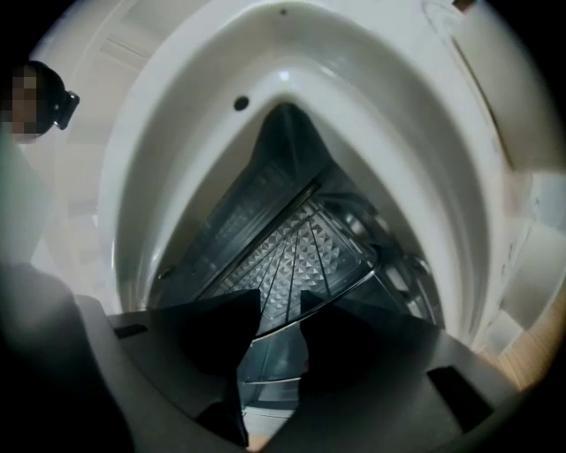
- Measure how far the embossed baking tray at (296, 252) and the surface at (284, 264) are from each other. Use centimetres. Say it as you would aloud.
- Four centimetres.
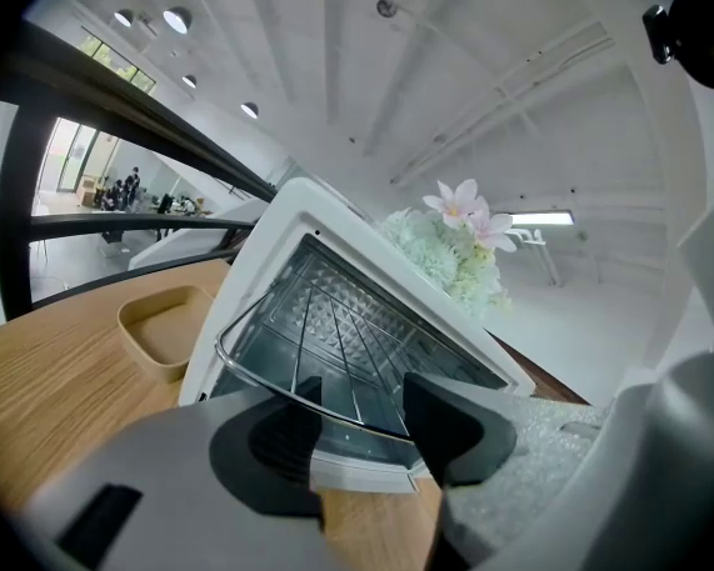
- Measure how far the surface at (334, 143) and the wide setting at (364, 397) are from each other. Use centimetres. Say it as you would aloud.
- Six hundred twenty-one centimetres.
